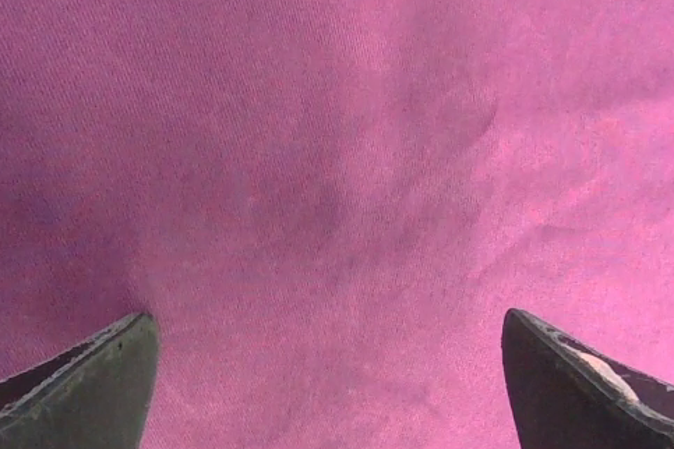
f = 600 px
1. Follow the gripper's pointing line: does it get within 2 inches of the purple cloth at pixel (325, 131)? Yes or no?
yes
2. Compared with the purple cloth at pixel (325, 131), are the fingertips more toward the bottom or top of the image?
bottom
